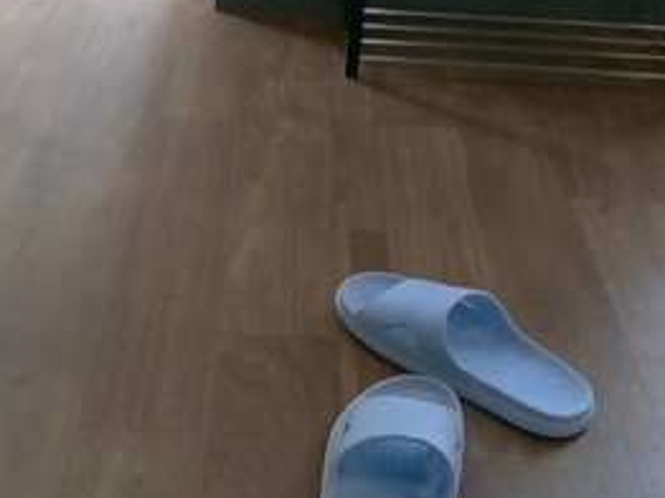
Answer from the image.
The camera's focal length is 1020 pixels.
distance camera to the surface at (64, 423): 0.780 m
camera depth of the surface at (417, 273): 0.984 m
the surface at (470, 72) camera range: 1.392 m
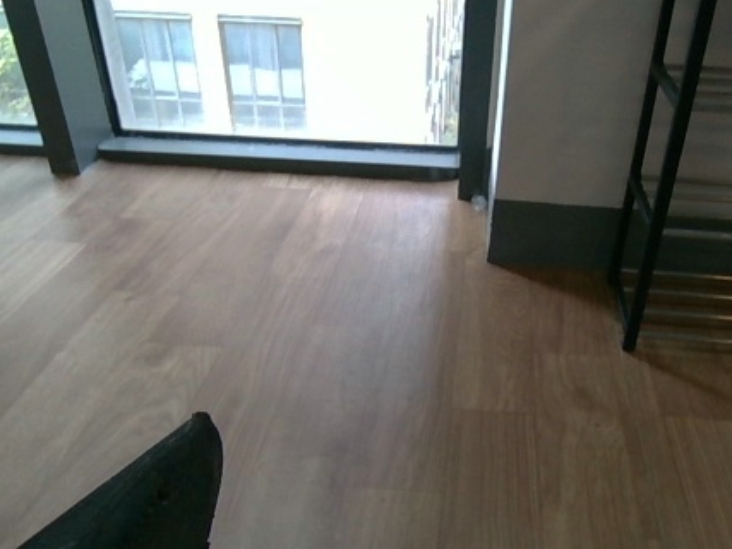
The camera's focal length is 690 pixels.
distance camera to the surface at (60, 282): 1.124 m
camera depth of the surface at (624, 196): 1.078 m
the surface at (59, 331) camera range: 0.999 m
